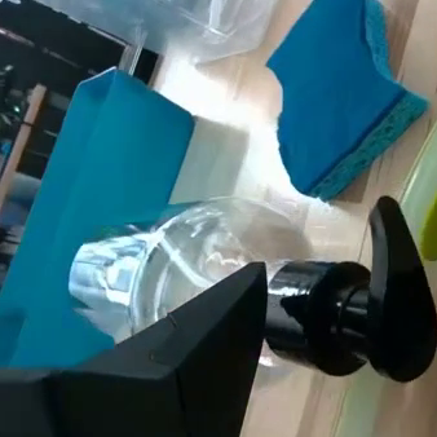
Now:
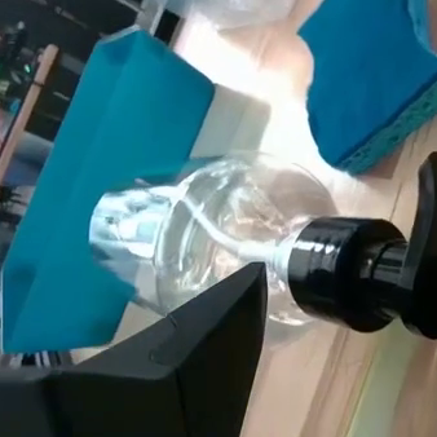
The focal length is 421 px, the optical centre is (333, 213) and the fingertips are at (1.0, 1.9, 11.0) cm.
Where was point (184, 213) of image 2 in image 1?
[160, 260]
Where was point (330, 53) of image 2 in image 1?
[297, 84]
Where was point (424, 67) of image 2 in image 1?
[383, 94]
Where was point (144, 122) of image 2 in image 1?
[125, 159]
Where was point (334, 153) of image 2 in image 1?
[304, 181]
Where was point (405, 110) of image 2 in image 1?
[368, 136]
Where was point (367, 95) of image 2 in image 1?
[332, 122]
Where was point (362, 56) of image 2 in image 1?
[326, 85]
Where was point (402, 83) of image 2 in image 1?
[363, 110]
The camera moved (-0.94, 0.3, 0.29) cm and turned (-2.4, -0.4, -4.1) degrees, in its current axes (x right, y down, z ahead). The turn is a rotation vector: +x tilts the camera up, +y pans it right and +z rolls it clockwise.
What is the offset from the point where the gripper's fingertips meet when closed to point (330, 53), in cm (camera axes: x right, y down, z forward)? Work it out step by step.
Match in image 1: (297, 84)
Lens distortion: small
With the camera's turn undone = (297, 84) rotated by (2.4, 0.4, 4.1) degrees = (310, 62)
Shift in x = 310 − 330 = -20 px
Pixels from centre = 310 − 333 = -23 px
Depth = (focal length × move right − pixels from centre × move ahead) ÷ shift = (421 × (-0.94) − (-23) × 0.29) ÷ (-20) = (-395.74 − (-6.67)) ÷ (-20) = -389.07 ÷ (-20) = 19.5 cm
Right of the camera = (x − centre x) × depth ÷ focal length = (330 − 333) × 19.5 ÷ 421 = -0.1 cm
Down from the camera = (y − centre y) × depth ÷ focal length = (53 − 213) × 19.5 ÷ 421 = -7.4 cm
From the fingertips = (right, down, depth) − fingertips = (-0.1, -7.4, 19.5) − (1.0, 1.9, 11.0) = (-1.1, -9.3, 8.5) cm
Would the fingertips close on that exact spot? no
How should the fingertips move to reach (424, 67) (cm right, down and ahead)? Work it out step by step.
Match in image 1: (383, 94)
Lens distortion: small
With the camera's turn undone = (383, 94) rotated by (2.4, 0.4, 4.1) degrees = (396, 79)
Shift in x = 396 − 424 = -28 px
Pixels from centre = 396 − 333 = 63 px
Depth = (focal length × move right − pixels from centre × move ahead) ÷ shift = (421 × (-0.94) − 63 × 0.29) ÷ (-28) = (-395.74 − 18.27) ÷ (-28) = -414.01 ÷ (-28) = 14.8 cm
Right of the camera = (x − centre x) × depth ÷ focal length = (424 − 333) × 14.8 ÷ 421 = 3.2 cm
Down from the camera = (y − centre y) × depth ÷ focal length = (67 − 213) × 14.8 ÷ 421 = -5.1 cm
From the fingertips = (right, down, depth) − fingertips = (3.2, -5.1, 14.8) − (1.0, 1.9, 11.0) = (2.2, -7.0, 3.8) cm
Would the fingertips close on that exact spot? no
